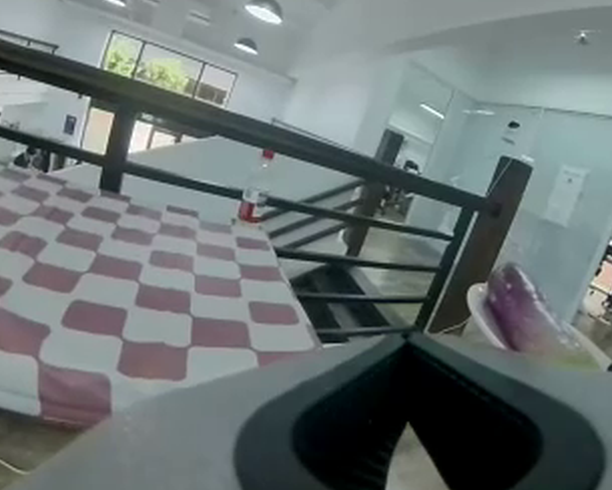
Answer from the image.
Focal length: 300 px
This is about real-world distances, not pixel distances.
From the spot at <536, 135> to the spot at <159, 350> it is 14.5 ft.
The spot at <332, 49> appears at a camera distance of 13.7 ft.
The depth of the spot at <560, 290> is 8.7 ft.
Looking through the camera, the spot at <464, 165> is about 13.6 ft away.
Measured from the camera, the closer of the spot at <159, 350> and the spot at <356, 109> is the spot at <159, 350>.
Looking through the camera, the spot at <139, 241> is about 2.2 ft away.
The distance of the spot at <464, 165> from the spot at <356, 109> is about 6.5 ft.
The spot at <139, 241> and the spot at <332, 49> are 15.3 ft apart.
